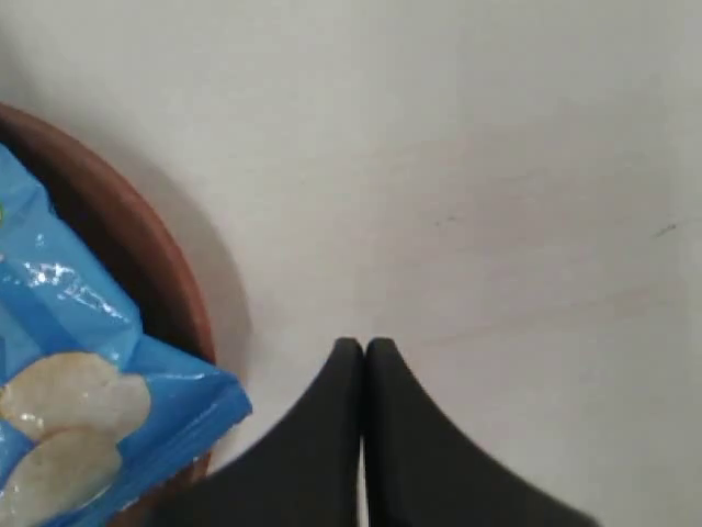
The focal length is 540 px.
Checking: how far is point <353, 291> from my camera right now? (Unit: inches) Just the number.
Answer: 6.0
How far does the camera sit from point <196, 401>? (Unit: inches) Just the number.
Answer: 5.9
Could you estimate how far point <259, 404> is from the camera? (Unit: inches) Just the number.
Answer: 6.0
